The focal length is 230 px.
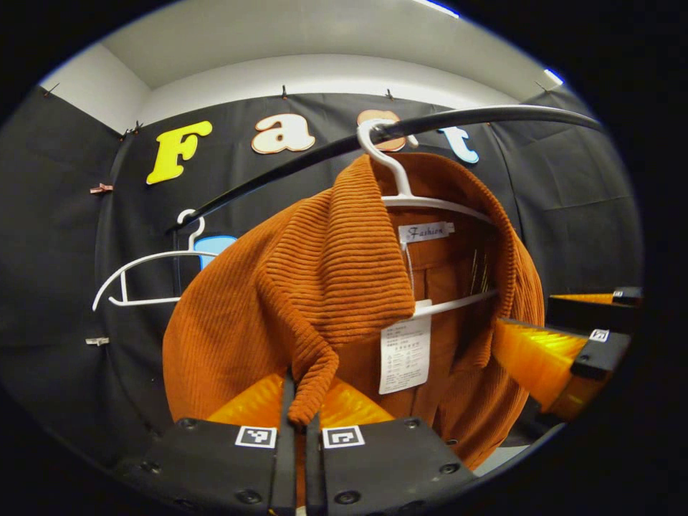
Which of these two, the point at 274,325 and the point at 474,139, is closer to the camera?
the point at 274,325

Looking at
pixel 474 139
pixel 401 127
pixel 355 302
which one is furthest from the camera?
pixel 474 139

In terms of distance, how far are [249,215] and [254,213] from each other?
0.018 m

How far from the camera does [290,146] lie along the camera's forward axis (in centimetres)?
74.3

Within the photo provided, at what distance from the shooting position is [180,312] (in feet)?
0.390

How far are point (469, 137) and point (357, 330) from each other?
47.75 inches

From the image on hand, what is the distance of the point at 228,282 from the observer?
0.412ft

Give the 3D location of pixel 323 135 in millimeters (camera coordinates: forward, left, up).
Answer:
(771, 56, 536)

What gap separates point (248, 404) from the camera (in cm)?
7.7

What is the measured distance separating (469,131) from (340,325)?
1.266m

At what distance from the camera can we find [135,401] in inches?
18.39

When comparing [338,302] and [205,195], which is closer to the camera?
[338,302]

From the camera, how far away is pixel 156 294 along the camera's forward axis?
593mm

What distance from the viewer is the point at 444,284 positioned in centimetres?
18.7

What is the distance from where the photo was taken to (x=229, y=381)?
0.111 meters

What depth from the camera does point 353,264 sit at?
0.372 ft

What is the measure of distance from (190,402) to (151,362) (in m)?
0.851

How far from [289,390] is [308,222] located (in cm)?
10.6

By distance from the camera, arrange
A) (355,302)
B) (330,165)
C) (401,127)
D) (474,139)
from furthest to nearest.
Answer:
(474,139)
(330,165)
(401,127)
(355,302)

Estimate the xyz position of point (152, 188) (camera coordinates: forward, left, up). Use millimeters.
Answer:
(624, 730, 327)

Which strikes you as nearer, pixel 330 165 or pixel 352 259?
pixel 352 259

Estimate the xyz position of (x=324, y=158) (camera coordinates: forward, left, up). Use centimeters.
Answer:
(21.5, 1.6, 11.7)

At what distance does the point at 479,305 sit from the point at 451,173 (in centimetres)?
13.6
